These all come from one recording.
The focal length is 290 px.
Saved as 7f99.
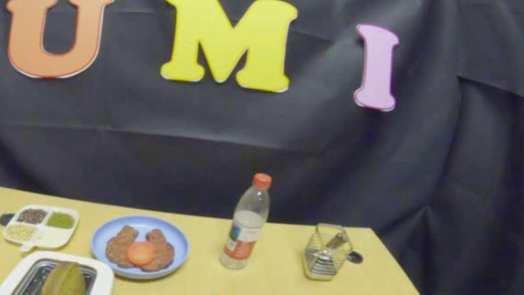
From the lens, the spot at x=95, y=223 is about 0.558 meters away.
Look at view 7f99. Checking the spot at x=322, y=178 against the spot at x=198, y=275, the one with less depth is the spot at x=198, y=275.
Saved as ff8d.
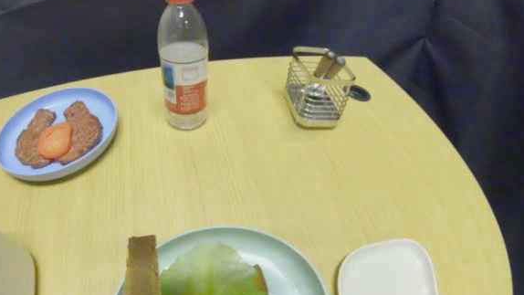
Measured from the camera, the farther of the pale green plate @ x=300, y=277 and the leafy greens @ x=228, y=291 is the pale green plate.
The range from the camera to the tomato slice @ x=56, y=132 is 0.337 meters.
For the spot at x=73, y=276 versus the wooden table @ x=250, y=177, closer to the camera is the spot at x=73, y=276.
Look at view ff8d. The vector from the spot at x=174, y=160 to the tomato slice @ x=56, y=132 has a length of 0.177 meters.
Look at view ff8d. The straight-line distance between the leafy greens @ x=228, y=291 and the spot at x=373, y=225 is 0.219 meters.
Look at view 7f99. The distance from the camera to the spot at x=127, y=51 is 0.673 meters.
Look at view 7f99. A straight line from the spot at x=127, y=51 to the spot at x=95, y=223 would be 0.510 meters long.
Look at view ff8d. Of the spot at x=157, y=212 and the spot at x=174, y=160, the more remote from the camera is the spot at x=174, y=160.
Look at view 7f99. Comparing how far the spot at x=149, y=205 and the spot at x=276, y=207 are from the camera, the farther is the spot at x=276, y=207.
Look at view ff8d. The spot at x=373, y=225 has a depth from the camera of 0.352 meters.
